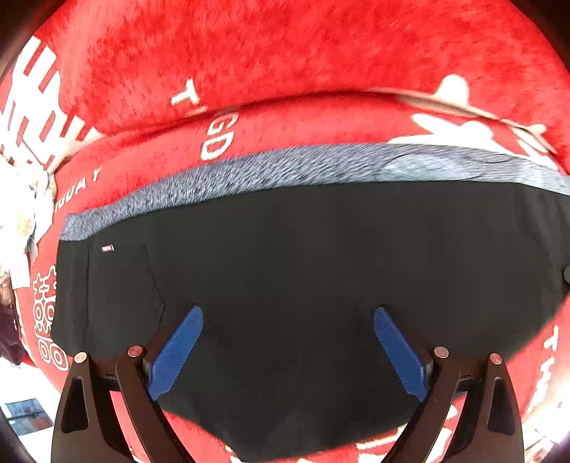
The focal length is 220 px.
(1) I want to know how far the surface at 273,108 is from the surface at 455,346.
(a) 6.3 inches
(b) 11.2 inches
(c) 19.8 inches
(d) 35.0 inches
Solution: b
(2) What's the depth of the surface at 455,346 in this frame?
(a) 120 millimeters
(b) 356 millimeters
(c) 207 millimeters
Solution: a
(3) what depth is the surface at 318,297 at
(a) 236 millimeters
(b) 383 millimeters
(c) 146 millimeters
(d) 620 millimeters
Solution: c
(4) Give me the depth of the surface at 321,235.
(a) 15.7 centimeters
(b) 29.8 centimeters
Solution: a
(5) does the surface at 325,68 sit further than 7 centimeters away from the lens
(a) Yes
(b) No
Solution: a
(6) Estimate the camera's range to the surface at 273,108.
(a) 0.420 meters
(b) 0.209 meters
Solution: b
